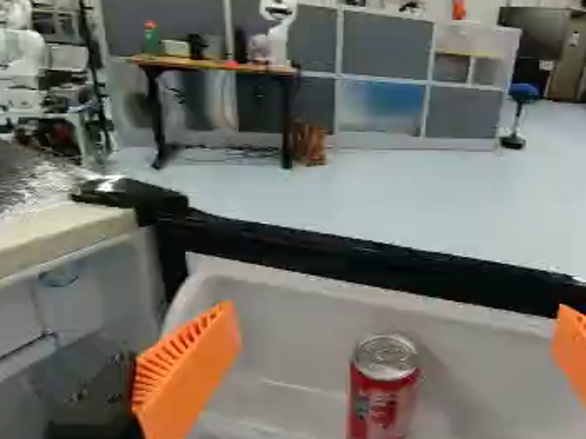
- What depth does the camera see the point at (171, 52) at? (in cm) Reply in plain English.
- In this image, the depth of the point at (171, 52) is roughly 309.5cm.
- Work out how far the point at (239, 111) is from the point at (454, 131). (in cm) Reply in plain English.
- Measured in 3D, the distance from the point at (239, 111) to the point at (454, 131) is 203.1cm.
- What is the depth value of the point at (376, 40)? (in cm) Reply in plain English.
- The distance between the lens and the point at (376, 40) is 343.4cm.
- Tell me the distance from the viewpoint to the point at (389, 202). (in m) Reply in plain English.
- Relative to the camera, the point at (389, 202) sits at a depth of 2.583m.
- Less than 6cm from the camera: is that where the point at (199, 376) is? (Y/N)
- N.
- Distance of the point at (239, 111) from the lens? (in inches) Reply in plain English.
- The distance between the lens and the point at (239, 111) is 139.2in.
